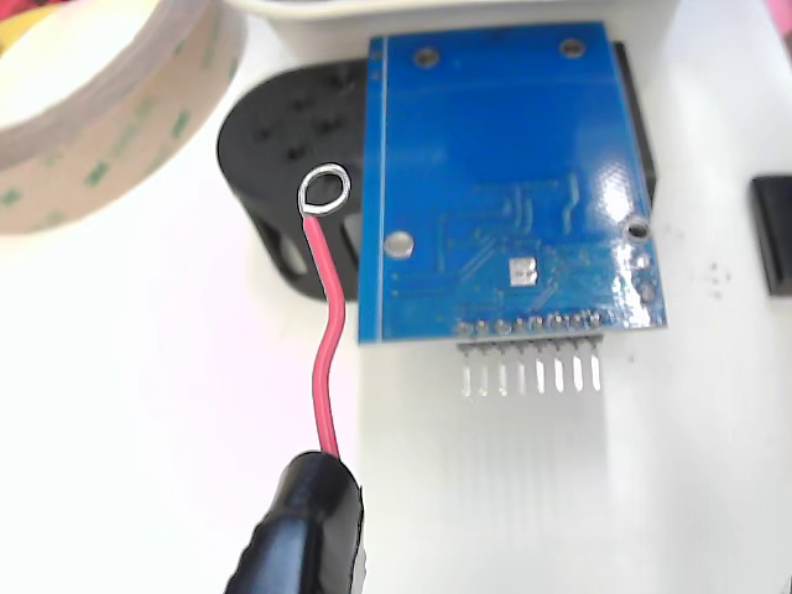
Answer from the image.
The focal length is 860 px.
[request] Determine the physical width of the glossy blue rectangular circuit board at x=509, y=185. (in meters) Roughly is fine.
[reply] Probably around 0.09 m.
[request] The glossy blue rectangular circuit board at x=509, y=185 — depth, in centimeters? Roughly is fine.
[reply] 26 cm or so.
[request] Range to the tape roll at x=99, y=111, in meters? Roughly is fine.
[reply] Depth: 0.34 m.
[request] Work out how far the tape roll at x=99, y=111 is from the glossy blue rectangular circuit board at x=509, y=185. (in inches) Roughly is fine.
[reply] Roughly 8 in in a straight line.
